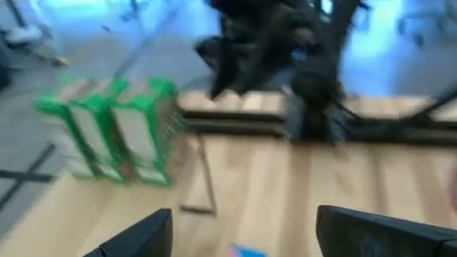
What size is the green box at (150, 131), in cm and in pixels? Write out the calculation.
Real size ≈ 9.7 cm
Edges: (140, 83), (158, 164)
Size in the image = √((158 − 140)² + (164 − 83)²) = 83 px
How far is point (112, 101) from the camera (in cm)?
35.9
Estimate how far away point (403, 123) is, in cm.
61.7
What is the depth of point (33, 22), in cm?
407.1
